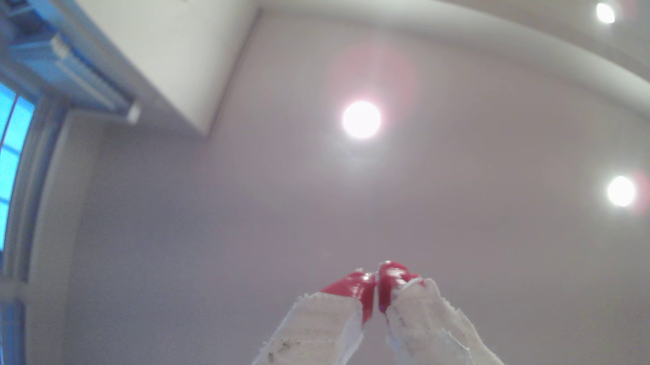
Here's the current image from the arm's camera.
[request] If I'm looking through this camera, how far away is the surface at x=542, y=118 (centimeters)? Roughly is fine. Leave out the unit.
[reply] 44
